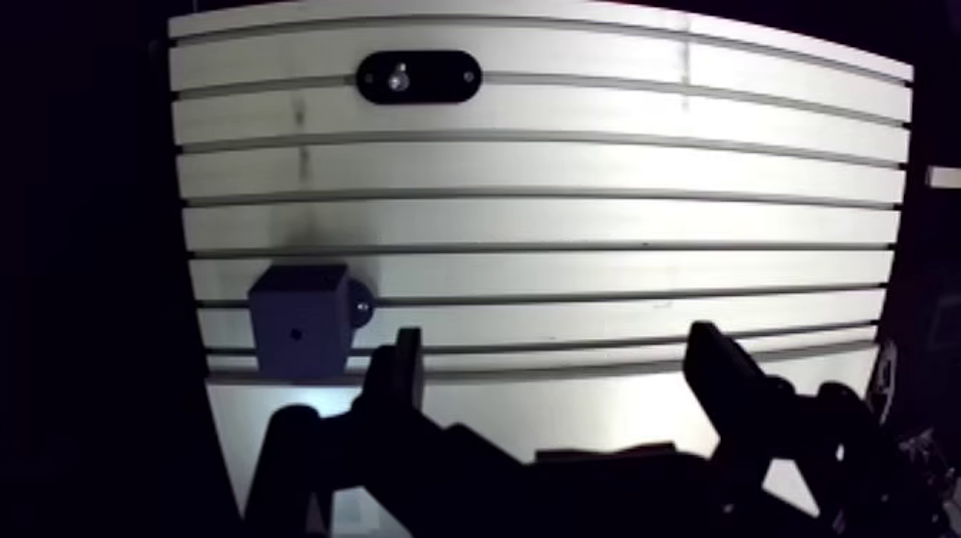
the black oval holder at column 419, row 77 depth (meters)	0.43
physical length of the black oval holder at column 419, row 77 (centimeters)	11
